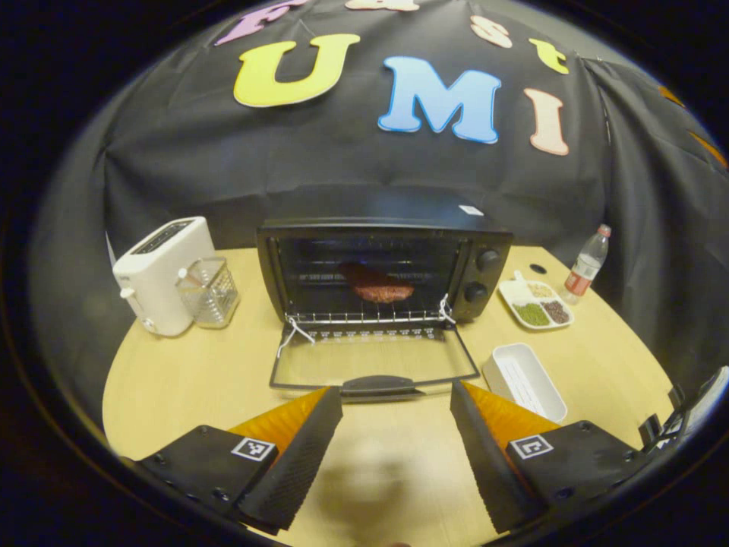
What depth would a depth sensor at the camera report for the surface at [241, 237]? Round it.
Answer: 25 inches
Estimate the distance that separates the surface at [241, 237] and the surface at [354, 437]. Round it.
Answer: 25 inches
depth of the surface at [410, 431]
Round it.
Answer: 9 inches
Quick one: depth of the surface at [354, 437]? Round it.
Answer: 9 inches
I want to know how far the surface at [324, 377] is from the camera. Round it.
Answer: 12 inches
I'm trying to figure out if the surface at [594, 303] or the surface at [298, 416] is closer to the camera. Which?
Answer: the surface at [298, 416]
How far does the surface at [432, 112] lie from the point of view of this shot? Round it.
Answer: 20 inches
How far apart are the surface at [594, 303] and the surface at [298, 416] in real space, point to point? Round it.
Answer: 29 inches
